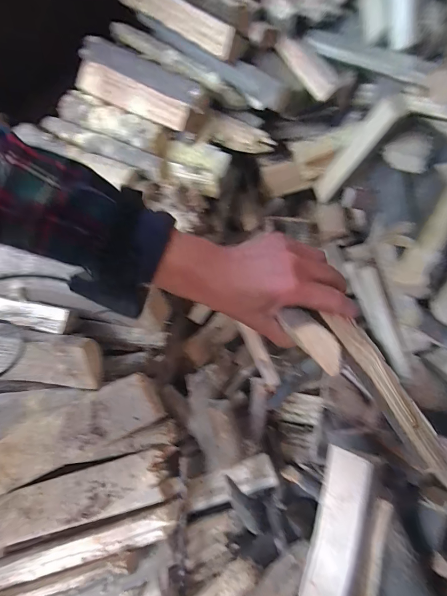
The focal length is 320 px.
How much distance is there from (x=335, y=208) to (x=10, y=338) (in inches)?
20.95

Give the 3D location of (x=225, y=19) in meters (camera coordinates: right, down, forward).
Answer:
(0.003, -0.386, 0.442)

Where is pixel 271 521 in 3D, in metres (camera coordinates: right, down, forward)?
(0.063, 0.293, 0.418)

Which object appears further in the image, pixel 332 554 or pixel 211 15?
pixel 211 15

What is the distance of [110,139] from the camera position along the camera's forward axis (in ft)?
1.647

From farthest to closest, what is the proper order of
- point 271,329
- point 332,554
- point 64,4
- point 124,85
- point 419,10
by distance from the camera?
point 64,4 > point 124,85 > point 419,10 > point 332,554 > point 271,329

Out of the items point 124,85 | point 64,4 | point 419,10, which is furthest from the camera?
point 64,4

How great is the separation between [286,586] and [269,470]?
0.397ft

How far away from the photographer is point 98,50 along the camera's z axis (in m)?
0.498

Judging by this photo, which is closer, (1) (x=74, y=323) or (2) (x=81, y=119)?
(1) (x=74, y=323)

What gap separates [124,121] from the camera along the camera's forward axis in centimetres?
50.0

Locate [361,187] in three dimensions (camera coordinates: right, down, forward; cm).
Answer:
(21.5, -17.2, 49.8)

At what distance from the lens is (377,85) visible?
1.657ft

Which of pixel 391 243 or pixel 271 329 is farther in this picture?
pixel 391 243

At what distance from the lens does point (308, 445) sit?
0.492 meters

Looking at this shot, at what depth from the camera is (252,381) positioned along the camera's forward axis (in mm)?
487

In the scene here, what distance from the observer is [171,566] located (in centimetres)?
40.5

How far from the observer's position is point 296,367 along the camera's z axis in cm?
48.8

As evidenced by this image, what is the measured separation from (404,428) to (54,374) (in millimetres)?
417

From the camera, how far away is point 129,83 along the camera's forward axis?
0.492m

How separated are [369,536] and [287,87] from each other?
579mm

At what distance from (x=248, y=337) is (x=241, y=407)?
0.131 m

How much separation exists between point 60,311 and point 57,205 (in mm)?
269
